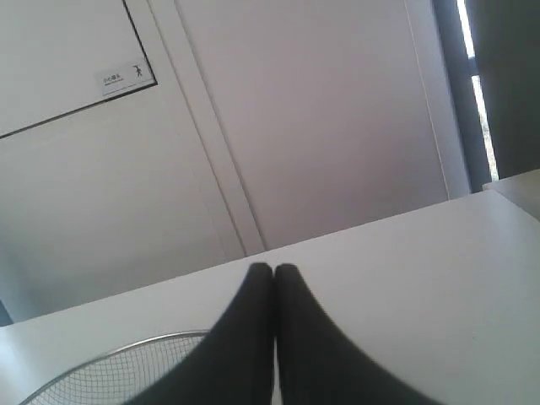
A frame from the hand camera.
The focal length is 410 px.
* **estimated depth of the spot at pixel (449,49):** 100.2 centimetres
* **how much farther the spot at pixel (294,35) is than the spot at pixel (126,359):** 52.7 centimetres
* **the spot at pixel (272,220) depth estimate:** 120.4 centimetres
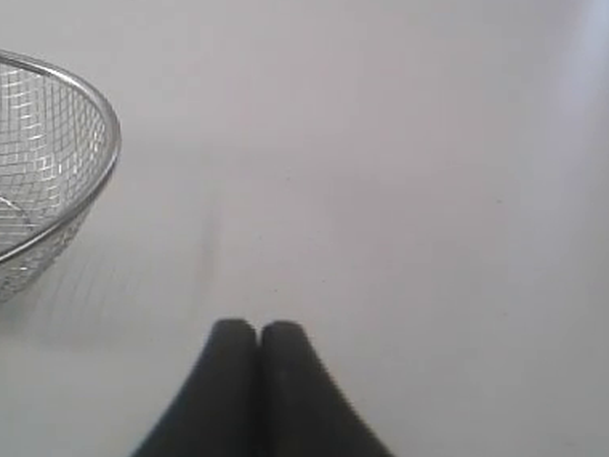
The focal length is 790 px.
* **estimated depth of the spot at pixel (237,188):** 43.1 centimetres
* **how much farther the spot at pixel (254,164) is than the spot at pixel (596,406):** 12.6 centimetres
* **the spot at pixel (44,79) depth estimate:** 39.6 centimetres
